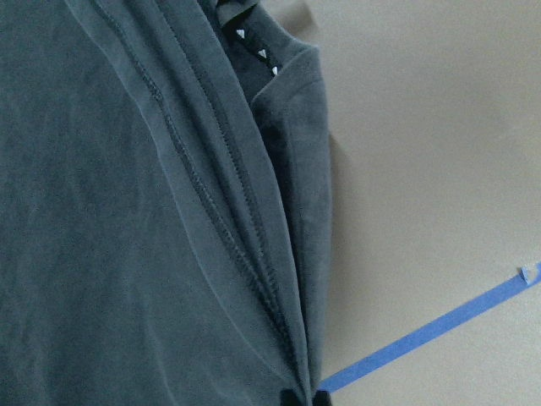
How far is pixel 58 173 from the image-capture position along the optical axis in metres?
0.254

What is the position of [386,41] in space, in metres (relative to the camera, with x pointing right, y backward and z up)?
(0.070, -0.236, 0.097)

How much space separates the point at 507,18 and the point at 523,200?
0.107 meters

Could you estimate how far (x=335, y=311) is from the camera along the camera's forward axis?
0.255 meters

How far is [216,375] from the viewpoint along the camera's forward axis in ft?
0.739

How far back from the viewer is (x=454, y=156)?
0.236 m

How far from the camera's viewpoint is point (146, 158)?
239 millimetres

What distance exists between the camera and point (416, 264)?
24.4 centimetres

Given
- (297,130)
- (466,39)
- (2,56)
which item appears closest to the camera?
(297,130)

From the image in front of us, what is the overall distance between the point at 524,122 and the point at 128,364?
282 millimetres

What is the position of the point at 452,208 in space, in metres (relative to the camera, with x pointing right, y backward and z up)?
(0.110, -0.238, -0.004)

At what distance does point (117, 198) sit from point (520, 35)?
26.0cm

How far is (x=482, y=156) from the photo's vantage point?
0.233 metres

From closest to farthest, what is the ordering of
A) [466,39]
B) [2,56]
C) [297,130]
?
[297,130] → [466,39] → [2,56]

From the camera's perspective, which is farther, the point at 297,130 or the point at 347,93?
the point at 347,93

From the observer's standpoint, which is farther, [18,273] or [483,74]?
[18,273]

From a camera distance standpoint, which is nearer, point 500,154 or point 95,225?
point 500,154

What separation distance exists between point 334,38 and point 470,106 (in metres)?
0.091

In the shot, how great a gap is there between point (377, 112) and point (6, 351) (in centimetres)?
28.2

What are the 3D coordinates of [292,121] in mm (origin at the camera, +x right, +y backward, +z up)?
(11, -196, 40)

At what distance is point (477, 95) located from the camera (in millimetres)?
231

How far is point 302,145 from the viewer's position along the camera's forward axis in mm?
197

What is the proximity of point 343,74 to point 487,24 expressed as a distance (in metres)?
0.086
